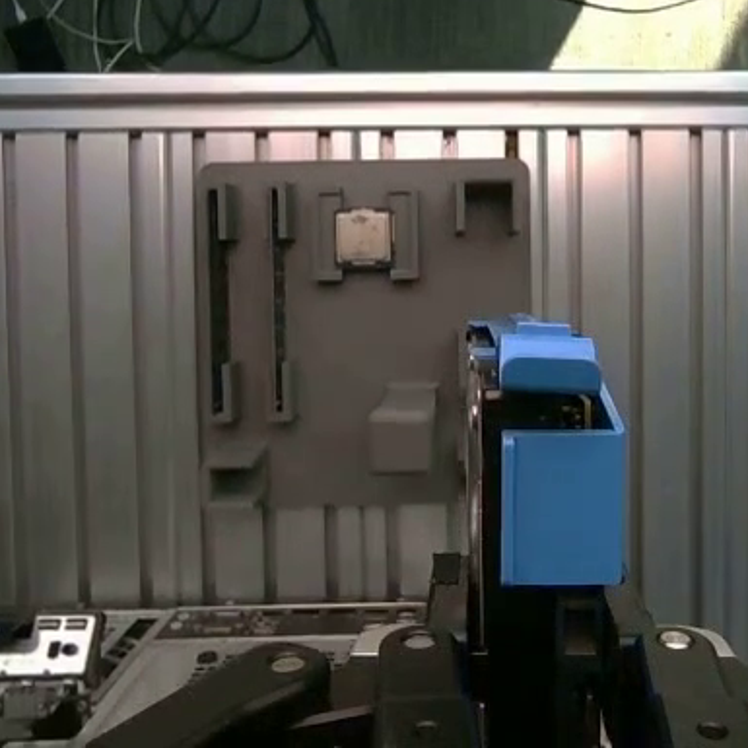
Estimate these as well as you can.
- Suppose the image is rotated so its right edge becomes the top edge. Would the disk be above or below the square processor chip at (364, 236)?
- Above.
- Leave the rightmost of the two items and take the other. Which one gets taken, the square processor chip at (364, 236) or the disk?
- The square processor chip.
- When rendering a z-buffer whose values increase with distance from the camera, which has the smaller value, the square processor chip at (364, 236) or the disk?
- The disk.
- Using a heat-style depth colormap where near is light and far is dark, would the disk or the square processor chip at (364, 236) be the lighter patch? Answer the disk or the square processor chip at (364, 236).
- The disk.
